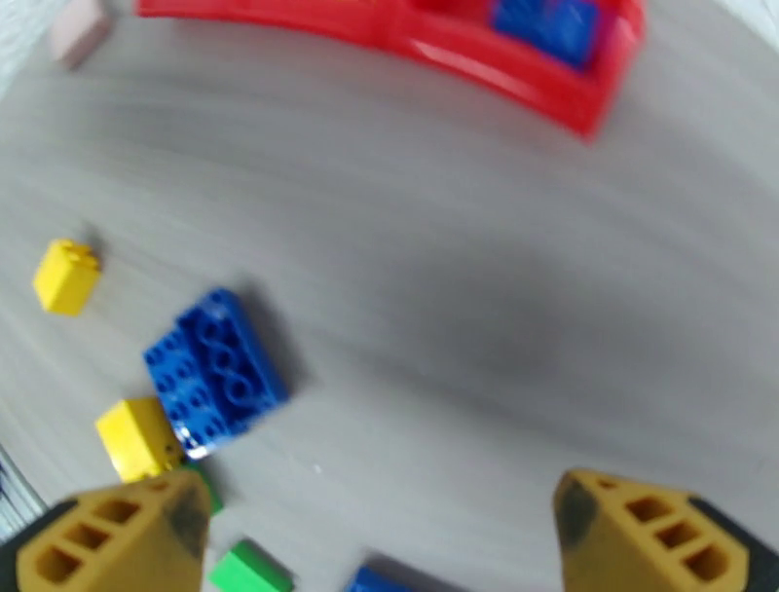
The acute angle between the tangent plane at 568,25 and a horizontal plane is 2 deg.
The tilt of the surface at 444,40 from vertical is 43 deg.
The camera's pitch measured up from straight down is 10 deg.
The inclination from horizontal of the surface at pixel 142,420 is 88 deg.
